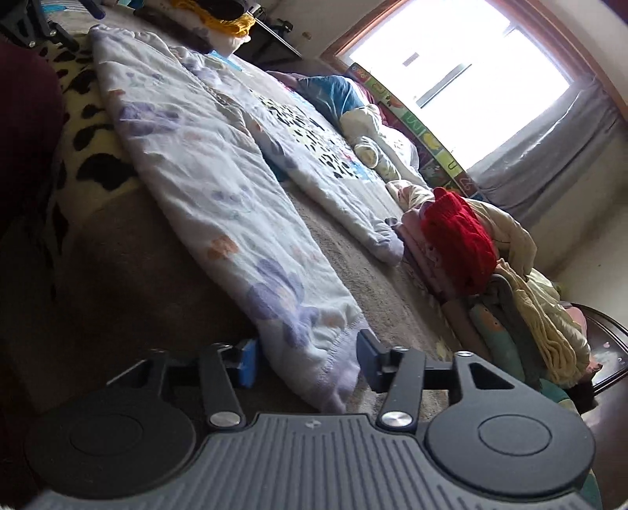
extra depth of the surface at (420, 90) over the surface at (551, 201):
0.25 metres
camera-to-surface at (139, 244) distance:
0.14 metres
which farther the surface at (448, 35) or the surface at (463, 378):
The surface at (448, 35)
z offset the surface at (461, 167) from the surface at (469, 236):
1.16 metres
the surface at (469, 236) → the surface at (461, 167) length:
1.46 metres
